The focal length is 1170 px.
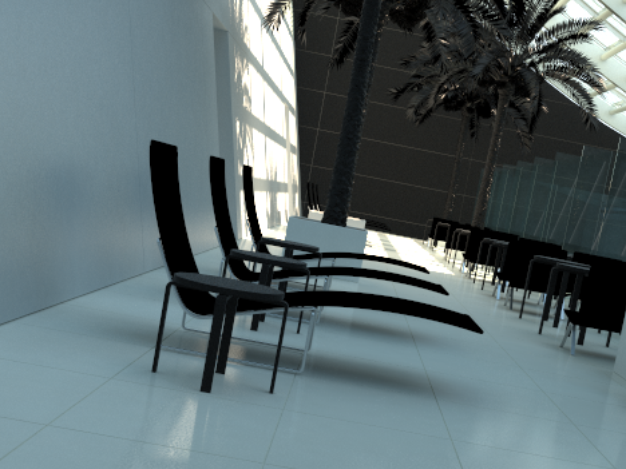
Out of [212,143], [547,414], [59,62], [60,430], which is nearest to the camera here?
[60,430]

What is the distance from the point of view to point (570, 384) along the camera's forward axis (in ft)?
27.7

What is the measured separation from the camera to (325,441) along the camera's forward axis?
16.4ft

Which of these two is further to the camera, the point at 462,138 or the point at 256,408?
the point at 462,138

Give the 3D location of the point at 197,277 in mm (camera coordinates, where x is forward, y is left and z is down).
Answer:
(5921, 575, 220)

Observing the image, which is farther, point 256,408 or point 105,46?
point 105,46

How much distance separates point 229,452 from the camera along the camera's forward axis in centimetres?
450

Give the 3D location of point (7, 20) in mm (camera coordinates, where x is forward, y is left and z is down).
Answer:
(7011, 1737, -1210)

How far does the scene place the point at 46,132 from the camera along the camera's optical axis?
7710 mm

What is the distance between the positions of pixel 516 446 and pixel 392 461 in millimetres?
1051

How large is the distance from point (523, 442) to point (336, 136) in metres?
34.2

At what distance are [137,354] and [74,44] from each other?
308cm

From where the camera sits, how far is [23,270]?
23.0 feet

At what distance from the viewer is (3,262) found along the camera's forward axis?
21.8 feet

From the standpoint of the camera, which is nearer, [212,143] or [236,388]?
[236,388]

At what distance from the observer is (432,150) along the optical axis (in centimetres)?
3957

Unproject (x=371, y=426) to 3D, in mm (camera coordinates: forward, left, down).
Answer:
(5495, -275, 917)

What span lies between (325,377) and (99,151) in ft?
11.0

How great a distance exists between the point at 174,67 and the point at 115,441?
30.4 feet

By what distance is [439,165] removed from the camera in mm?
39575

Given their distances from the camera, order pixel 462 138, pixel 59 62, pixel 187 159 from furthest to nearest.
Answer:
pixel 462 138
pixel 187 159
pixel 59 62

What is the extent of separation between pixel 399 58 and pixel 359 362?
3275 cm

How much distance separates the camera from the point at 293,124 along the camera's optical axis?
37.0 m
